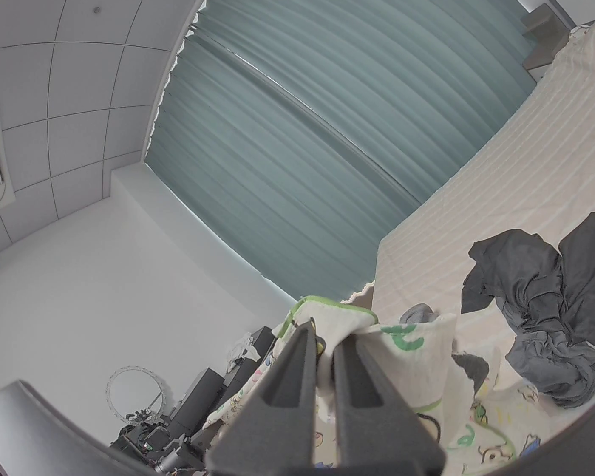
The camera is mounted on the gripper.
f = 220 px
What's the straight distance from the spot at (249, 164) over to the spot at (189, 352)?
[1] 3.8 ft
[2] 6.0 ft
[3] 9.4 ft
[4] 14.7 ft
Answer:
2
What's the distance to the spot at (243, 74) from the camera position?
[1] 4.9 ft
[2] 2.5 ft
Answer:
1
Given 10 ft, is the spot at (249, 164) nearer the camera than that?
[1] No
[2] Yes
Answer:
2
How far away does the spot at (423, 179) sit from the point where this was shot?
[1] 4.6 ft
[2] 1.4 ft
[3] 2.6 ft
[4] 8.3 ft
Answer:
1
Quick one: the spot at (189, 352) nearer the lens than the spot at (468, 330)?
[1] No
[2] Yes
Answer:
1
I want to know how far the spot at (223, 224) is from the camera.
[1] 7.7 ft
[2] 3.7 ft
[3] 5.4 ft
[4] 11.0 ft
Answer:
1
